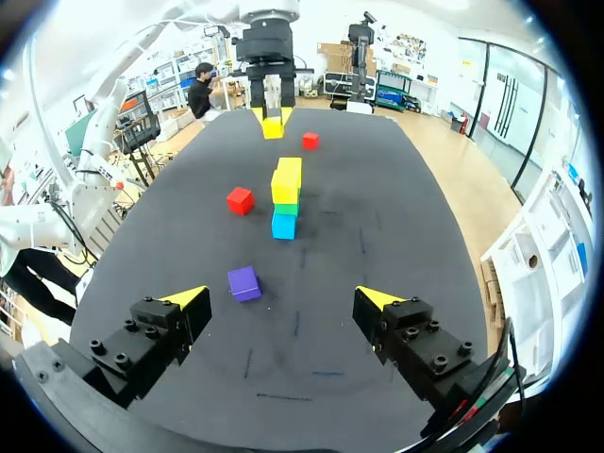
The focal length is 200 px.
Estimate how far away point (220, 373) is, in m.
0.163
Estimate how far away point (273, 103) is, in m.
2.715
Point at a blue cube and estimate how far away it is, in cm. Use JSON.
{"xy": [284, 224], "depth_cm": 26.8}
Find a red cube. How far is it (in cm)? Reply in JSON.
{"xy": [240, 200], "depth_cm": 29.9}
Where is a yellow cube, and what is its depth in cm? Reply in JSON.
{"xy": [284, 183], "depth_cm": 22.5}
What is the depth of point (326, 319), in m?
0.204
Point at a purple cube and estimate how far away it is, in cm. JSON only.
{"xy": [242, 278], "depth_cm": 21.2}
